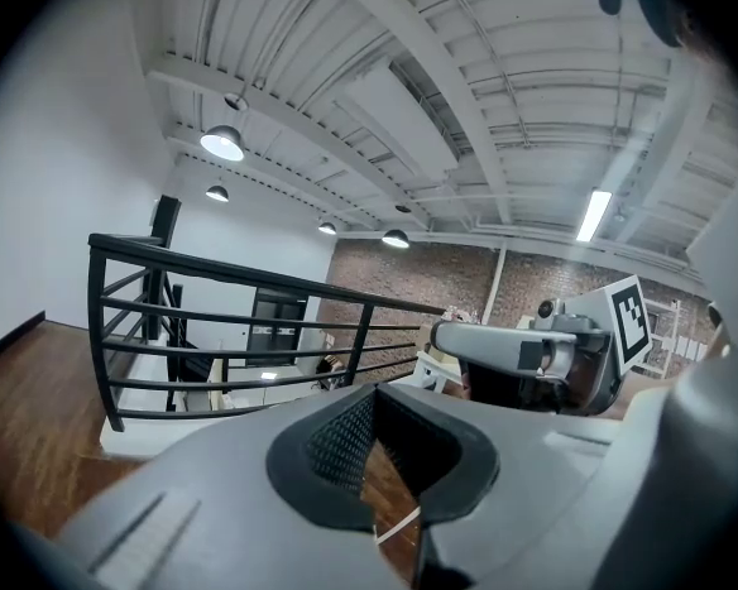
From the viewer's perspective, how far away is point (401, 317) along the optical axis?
4.67m

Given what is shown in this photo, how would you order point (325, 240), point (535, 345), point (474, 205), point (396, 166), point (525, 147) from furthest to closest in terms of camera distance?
point (325, 240)
point (474, 205)
point (396, 166)
point (525, 147)
point (535, 345)

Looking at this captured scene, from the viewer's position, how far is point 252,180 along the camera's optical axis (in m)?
4.40

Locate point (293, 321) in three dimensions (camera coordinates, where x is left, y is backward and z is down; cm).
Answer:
(39.7, -96.6, 14.1)

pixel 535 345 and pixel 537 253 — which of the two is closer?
pixel 535 345

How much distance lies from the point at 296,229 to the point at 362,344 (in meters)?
5.53

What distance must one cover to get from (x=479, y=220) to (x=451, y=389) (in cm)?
294.3

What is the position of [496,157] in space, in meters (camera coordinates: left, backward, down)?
(-1.501, -1.704, -1.628)

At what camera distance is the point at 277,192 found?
16.369 ft

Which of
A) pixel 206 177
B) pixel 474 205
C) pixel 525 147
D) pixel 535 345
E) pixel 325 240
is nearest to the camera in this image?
pixel 535 345

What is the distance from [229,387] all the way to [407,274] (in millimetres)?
4415

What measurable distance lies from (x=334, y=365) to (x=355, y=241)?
411.6 centimetres

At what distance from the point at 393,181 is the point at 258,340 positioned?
628.3 centimetres

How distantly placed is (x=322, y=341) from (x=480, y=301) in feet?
16.98

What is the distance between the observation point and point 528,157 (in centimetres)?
155.1

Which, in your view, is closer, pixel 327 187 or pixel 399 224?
pixel 327 187

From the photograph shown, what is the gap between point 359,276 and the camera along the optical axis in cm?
595.5

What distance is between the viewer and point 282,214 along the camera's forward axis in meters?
5.29

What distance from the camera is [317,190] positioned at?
4215mm

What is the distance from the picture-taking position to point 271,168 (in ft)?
11.03

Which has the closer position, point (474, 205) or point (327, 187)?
point (474, 205)

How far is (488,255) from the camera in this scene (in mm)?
3444

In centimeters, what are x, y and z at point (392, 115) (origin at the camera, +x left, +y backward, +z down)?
(-22.2, -141.0, -172.0)
